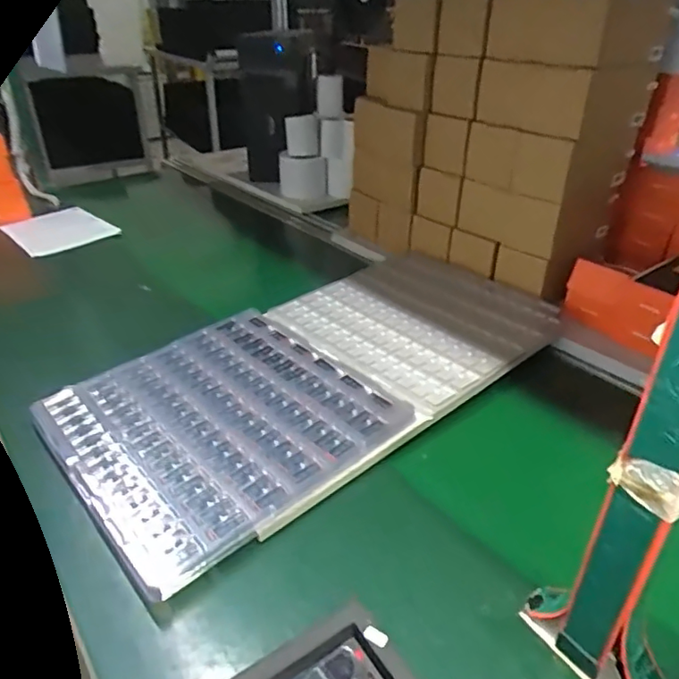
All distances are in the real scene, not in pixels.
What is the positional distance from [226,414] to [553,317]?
586 millimetres

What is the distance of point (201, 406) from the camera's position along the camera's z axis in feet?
2.646

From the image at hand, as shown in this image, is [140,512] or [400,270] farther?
[400,270]

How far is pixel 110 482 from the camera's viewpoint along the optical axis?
0.688 m

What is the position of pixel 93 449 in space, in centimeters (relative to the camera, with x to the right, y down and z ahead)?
(-32.9, 14.7, 74.0)

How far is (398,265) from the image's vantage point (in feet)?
3.810

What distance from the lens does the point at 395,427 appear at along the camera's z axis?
74.5 centimetres

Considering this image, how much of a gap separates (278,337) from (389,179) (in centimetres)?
54.6

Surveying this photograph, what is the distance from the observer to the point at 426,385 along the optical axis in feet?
2.696

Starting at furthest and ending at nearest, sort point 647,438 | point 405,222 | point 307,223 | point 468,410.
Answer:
point 307,223 > point 405,222 > point 468,410 > point 647,438

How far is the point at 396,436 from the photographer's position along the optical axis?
0.743 metres

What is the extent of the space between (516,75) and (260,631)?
890mm

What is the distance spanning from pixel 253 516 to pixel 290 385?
0.809 ft

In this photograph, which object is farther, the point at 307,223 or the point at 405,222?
the point at 307,223

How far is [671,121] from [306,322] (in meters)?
0.779

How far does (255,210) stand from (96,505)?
1384 mm

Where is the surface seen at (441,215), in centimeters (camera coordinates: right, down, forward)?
(21.3, -25.7, 115.2)

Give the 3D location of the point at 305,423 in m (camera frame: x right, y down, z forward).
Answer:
(-0.047, 0.114, 0.756)

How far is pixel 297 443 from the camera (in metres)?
0.721

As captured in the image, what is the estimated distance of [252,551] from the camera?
620mm

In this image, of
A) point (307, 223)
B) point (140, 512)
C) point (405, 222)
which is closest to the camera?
point (140, 512)

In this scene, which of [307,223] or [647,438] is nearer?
[647,438]

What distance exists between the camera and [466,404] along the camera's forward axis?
2.745 ft
